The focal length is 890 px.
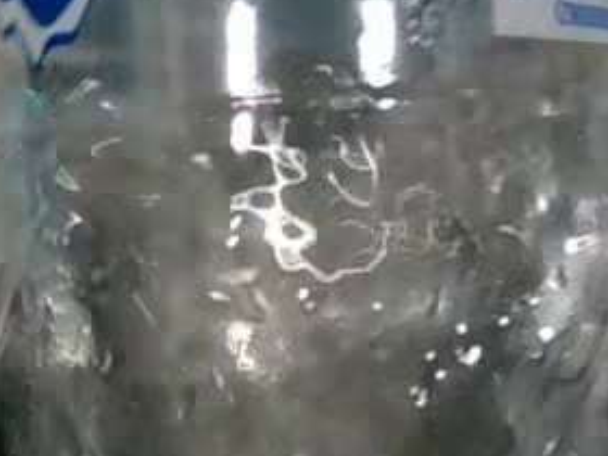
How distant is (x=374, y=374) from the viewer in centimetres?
7.0

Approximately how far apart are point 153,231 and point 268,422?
1.8 cm

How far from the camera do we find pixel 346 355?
0.070m

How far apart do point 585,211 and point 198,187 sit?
32mm

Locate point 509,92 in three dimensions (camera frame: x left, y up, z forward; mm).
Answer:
(-16, 11, 72)

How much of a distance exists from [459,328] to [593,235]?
0.015m

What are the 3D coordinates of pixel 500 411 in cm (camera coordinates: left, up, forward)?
(-1.5, -1.4, 7.0)

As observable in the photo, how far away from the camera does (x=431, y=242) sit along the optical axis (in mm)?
70

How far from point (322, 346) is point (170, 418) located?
13mm

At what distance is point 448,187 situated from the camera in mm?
71

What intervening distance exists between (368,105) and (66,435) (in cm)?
3.6

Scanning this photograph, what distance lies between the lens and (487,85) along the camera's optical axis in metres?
0.072

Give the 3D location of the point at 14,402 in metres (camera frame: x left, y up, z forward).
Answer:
(0.024, -0.014, 0.072)

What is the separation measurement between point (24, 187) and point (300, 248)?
0.023 m

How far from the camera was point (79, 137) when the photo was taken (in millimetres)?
71

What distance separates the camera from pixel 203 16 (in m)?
0.068

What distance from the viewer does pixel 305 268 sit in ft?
0.230

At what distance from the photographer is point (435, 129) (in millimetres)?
71
